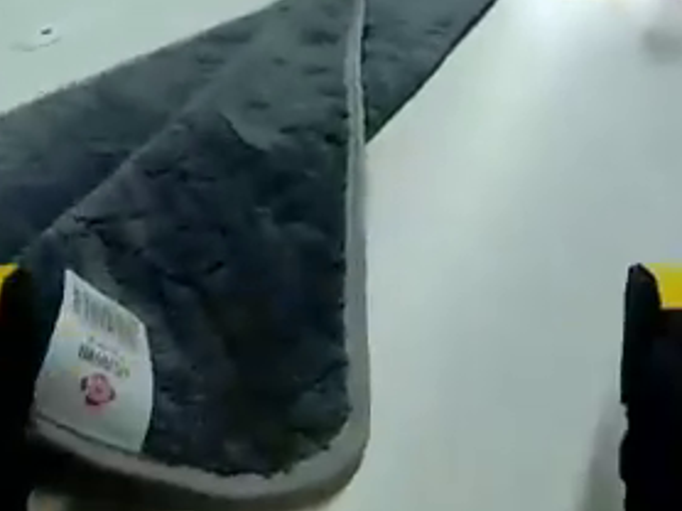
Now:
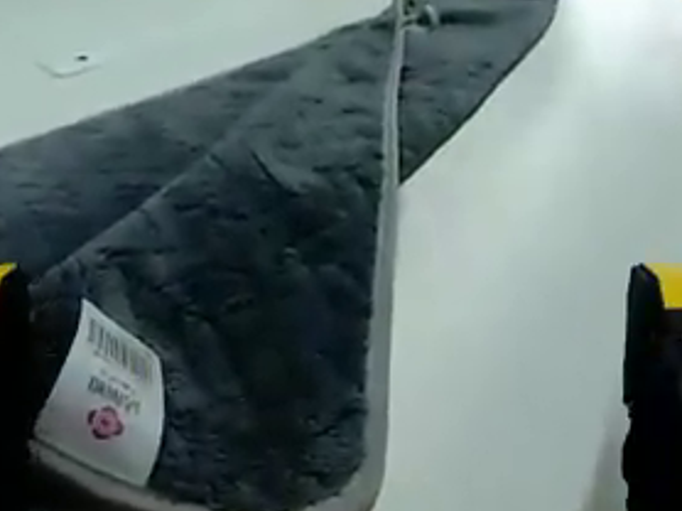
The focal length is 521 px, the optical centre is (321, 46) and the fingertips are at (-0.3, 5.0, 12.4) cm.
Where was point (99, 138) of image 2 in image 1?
[69, 110]
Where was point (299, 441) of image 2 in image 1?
[285, 398]
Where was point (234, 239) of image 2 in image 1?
[206, 201]
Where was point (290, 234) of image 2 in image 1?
[261, 194]
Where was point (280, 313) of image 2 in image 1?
[256, 272]
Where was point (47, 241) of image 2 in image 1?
[25, 214]
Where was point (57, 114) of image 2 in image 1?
[26, 88]
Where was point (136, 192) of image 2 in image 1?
[107, 160]
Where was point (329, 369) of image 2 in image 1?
[308, 325]
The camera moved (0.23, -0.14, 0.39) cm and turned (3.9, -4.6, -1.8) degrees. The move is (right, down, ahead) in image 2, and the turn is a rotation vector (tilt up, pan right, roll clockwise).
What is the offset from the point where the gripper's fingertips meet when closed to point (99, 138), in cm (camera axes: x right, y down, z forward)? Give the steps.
Match in image 1: (69, 110)
Lens distortion: too large to triangulate
Estimated depth ≈ 28.3 cm
Right of the camera ≈ -13.0 cm
Down from the camera ≈ 5.4 cm
From the fingertips = (right, down, depth) - fingertips = (-13.0, 5.4, 28.3) - (-0.3, 5.0, 12.4) = (-12.7, 0.4, 15.9) cm
Between the fingers? no
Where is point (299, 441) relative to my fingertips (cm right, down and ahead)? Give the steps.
Match in image 1: (285, 398)
Lens distortion: too large to triangulate
Estimated depth ≈ 11.9 cm
Right of the camera ≈ -0.6 cm
Down from the camera ≈ 11.4 cm
From the fingertips = (right, down, depth) - fingertips = (-0.6, 11.4, 11.9) - (-0.3, 5.0, 12.4) = (-0.3, 6.4, -0.5) cm
Between the fingers? no
